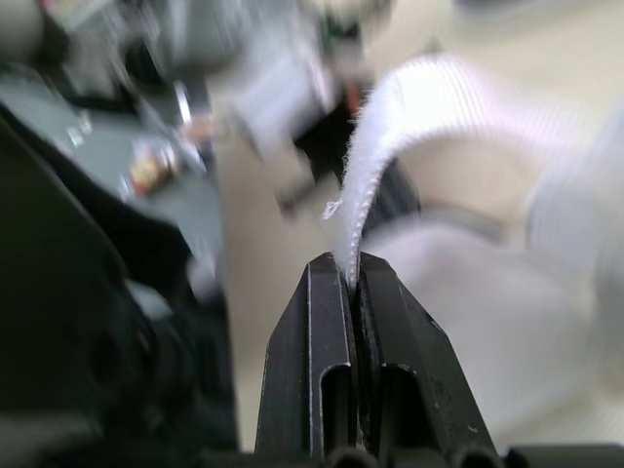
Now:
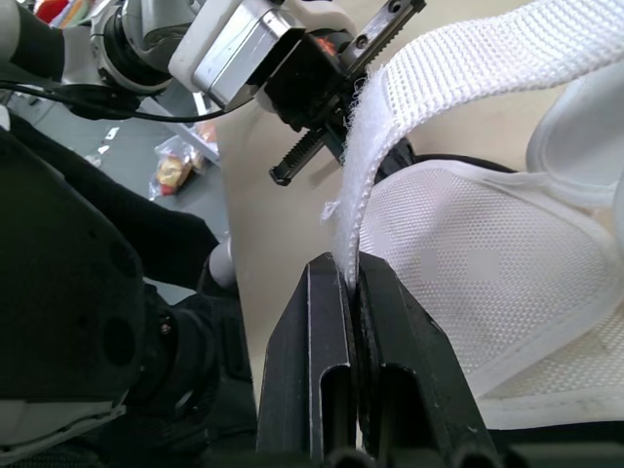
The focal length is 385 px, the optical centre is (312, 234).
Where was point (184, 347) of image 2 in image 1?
[163, 366]
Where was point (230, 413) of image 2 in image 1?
[201, 435]
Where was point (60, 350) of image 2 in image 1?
[51, 369]
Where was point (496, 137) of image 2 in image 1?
[490, 204]
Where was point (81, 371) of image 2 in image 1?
[68, 391]
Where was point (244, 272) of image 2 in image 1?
[236, 299]
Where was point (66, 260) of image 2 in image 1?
[63, 276]
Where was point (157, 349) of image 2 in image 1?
[137, 367]
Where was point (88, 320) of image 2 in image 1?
[79, 338]
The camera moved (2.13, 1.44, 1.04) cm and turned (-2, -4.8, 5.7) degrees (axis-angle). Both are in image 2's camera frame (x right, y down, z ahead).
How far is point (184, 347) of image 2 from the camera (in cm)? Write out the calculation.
In image 1: (163, 366)
Lens distortion: small
Without the rotation = (163, 366) rotated by (2, 4.8, -5.7) degrees = (213, 360)
Disparity in x = 213 - 184 = 29 px
Pixels from centre = 213 - 312 = -99 px
Depth = (focal length * move right - pixels from centre * move ahead) / disparity = (385 * 2.13 - (-99) * 1.04) / 29 = (820.05 - (-102.96)) / 29 = 923.01 / 29 = 31.8 cm
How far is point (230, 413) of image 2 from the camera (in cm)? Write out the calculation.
In image 1: (201, 435)
Lens distortion: small
Without the rotation = (201, 435) rotated by (2, 4.8, -5.7) degrees = (256, 423)
Disparity in x = 256 - 230 = 26 px
Pixels from centre = 256 - 312 = -56 px
Depth = (focal length * move right - pixels from centre * move ahead) / disparity = (385 * 2.13 - (-56) * 1.04) / 26 = (820.05 - (-58.24)) / 26 = 878.29 / 26 = 33.8 cm
